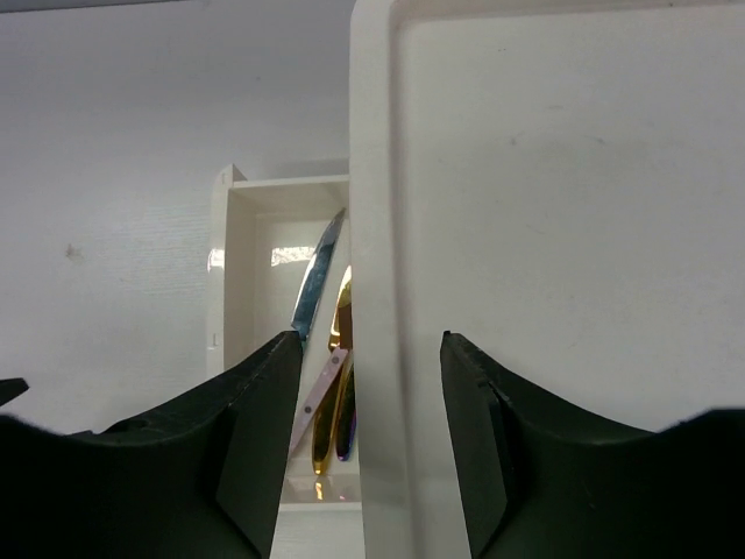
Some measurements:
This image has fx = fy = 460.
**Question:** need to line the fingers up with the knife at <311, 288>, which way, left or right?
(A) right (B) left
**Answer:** (B)

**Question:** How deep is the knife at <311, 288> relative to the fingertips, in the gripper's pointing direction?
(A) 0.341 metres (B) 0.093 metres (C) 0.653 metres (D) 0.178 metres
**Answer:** (D)

